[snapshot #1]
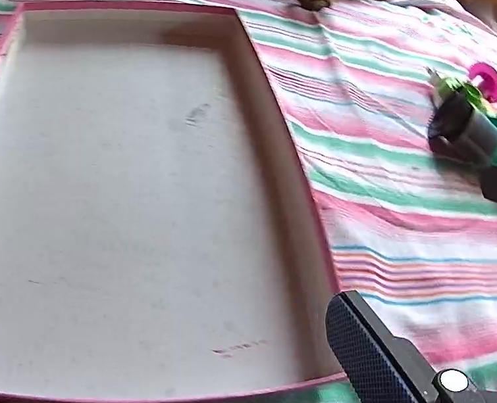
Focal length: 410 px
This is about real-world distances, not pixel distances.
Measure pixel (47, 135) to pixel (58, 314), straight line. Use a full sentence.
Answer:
The direct distance between pixel (47, 135) and pixel (58, 314) works out to 12.0 cm.
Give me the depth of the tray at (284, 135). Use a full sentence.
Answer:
From the viewpoint of this photo, the tray at (284, 135) is 24.0 cm away.
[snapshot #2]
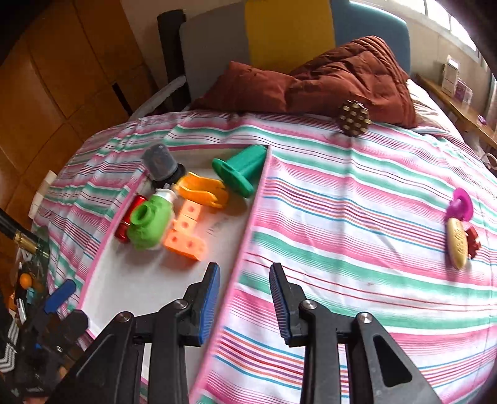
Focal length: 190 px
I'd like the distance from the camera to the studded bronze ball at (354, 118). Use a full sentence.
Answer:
The studded bronze ball at (354, 118) appears at a camera distance of 24.1 cm.
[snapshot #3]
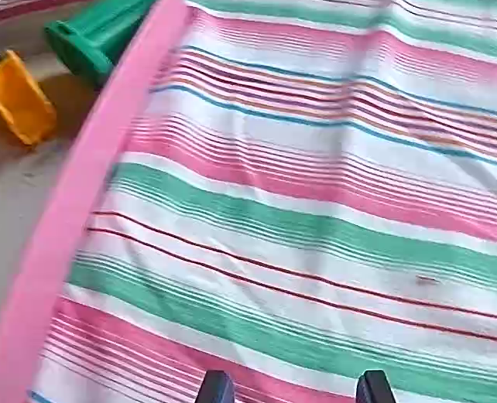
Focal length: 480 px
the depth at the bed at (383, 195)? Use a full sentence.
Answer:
From the lens, the bed at (383, 195) is about 18.2 cm away.
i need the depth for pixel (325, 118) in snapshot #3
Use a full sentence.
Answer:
The camera depth at pixel (325, 118) in snapshot #3 is 20.8 cm.
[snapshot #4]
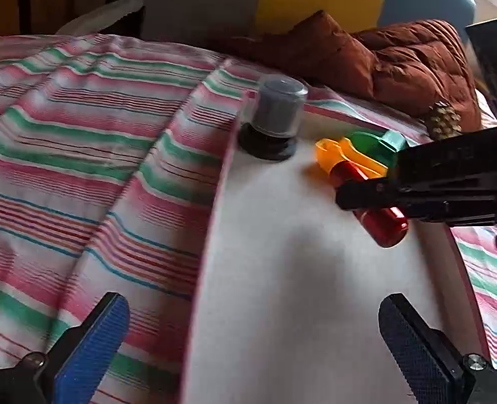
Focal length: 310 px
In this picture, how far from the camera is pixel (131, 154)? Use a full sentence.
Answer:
The depth of pixel (131, 154) is 25.6 cm.
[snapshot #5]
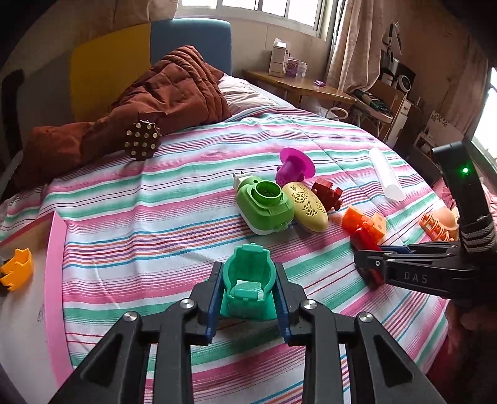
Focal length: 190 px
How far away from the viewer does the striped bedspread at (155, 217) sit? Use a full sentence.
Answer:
In this image, the depth of the striped bedspread at (155, 217) is roughly 19.6 cm.
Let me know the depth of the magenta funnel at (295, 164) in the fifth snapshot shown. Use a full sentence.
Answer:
The camera depth at the magenta funnel at (295, 164) in the fifth snapshot shown is 23.6 cm.
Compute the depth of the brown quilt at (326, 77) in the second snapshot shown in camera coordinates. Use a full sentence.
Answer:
The image puts the brown quilt at (326, 77) in the second snapshot shown at a depth of 27.3 cm.
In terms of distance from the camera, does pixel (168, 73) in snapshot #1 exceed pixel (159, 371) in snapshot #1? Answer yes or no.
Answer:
yes
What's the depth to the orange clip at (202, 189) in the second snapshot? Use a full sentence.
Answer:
The orange clip at (202, 189) in the second snapshot sits 22.2 cm from the camera.
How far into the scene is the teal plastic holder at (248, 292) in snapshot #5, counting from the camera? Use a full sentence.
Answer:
The range from the camera to the teal plastic holder at (248, 292) in snapshot #5 is 8.8 cm.
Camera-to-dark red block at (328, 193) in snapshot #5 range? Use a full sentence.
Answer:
The camera is separated from the dark red block at (328, 193) in snapshot #5 by 22.1 cm.
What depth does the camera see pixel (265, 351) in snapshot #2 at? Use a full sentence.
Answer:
Relative to the camera, pixel (265, 351) in snapshot #2 sits at a depth of 13.6 cm.
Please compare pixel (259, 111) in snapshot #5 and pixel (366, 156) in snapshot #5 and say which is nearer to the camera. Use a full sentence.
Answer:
Between pixel (259, 111) in snapshot #5 and pixel (366, 156) in snapshot #5, the one more in the foreground is pixel (366, 156) in snapshot #5.
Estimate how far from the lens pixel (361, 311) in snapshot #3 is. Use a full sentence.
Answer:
Pixel (361, 311) in snapshot #3 appears at a camera distance of 15.6 cm.
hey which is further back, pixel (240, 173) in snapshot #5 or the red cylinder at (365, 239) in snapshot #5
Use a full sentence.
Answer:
Checking pixel (240, 173) in snapshot #5 against the red cylinder at (365, 239) in snapshot #5, the farther from the camera turns out to be pixel (240, 173) in snapshot #5.
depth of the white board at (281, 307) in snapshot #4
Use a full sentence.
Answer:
From the look of it, the white board at (281, 307) in snapshot #4 is 17.9 cm from the camera.
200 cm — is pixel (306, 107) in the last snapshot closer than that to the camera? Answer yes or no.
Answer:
yes
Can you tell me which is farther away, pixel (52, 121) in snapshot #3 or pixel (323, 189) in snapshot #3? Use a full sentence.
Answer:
Between pixel (52, 121) in snapshot #3 and pixel (323, 189) in snapshot #3, the object deeper in the scene is pixel (52, 121) in snapshot #3.
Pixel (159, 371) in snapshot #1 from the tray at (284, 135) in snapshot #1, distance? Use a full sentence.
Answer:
The distance separating pixel (159, 371) in snapshot #1 and the tray at (284, 135) in snapshot #1 is roughly 14.9 cm.
